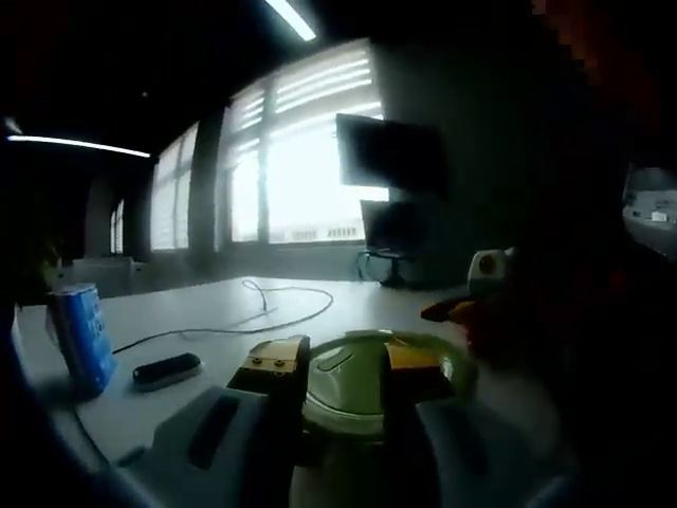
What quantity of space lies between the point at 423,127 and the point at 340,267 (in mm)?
1076

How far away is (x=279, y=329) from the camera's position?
442mm

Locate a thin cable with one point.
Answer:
[280, 326]

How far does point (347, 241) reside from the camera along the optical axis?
61.50 inches

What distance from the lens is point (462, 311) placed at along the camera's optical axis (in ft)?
0.66

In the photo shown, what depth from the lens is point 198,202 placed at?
2.25 metres

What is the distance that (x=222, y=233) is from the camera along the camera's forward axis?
211.8 centimetres

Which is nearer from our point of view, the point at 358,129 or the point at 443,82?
the point at 358,129

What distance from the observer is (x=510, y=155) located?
0.94 metres

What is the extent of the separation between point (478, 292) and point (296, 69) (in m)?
2.47

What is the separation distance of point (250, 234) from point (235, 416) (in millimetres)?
2081

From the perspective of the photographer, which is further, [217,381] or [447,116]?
[447,116]

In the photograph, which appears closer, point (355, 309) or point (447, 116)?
point (355, 309)

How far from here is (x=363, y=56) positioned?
143.8 cm

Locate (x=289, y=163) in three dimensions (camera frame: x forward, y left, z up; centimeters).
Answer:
(175.0, 46.2, 69.1)

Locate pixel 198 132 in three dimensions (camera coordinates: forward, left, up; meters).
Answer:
(2.373, 2.074, 1.606)

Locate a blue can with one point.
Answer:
[83,336]

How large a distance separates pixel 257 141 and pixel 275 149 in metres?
0.29

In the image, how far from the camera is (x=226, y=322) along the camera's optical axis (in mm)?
463
